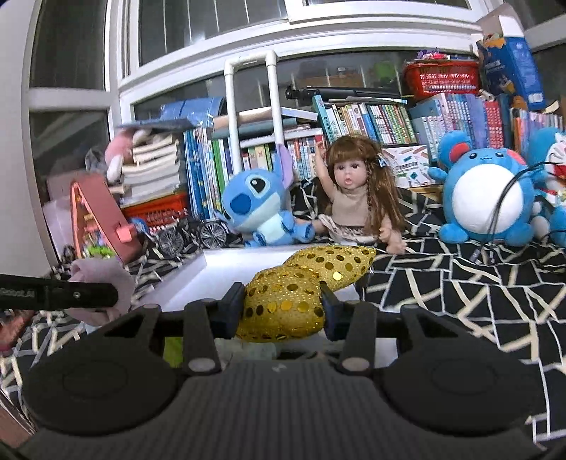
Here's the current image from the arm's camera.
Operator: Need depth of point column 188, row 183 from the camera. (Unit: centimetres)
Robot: 65.8cm
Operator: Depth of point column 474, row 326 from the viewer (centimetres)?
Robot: 23.0cm
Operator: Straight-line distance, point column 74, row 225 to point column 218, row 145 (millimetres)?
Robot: 451mm
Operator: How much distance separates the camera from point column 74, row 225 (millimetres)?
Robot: 550mm
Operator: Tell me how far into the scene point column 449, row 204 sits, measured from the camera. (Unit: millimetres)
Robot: 448mm
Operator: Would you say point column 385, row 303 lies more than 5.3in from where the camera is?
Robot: yes
